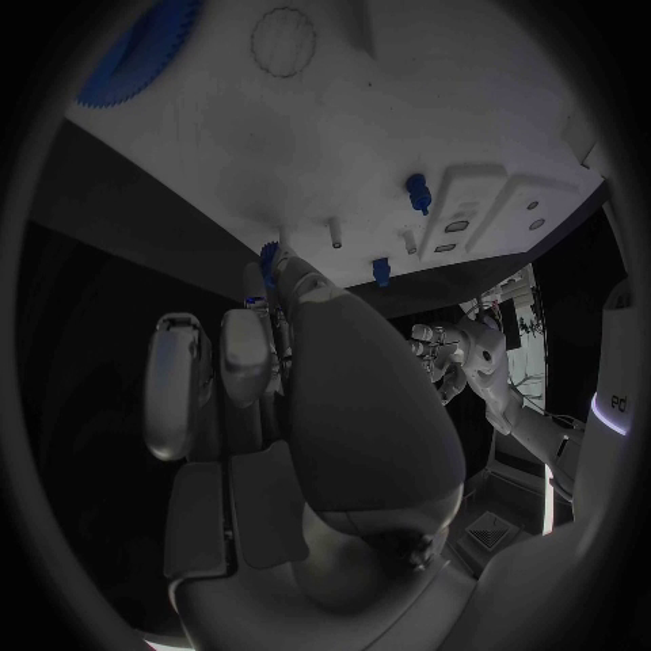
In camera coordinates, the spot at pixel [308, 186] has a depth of 10.0 cm.
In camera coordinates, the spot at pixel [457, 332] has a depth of 26.7 cm.
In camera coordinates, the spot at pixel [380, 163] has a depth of 8.8 cm.
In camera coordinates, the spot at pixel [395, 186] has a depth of 10.4 cm.
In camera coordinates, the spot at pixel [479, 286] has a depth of 35.6 cm.
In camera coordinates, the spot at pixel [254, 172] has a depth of 8.4 cm.
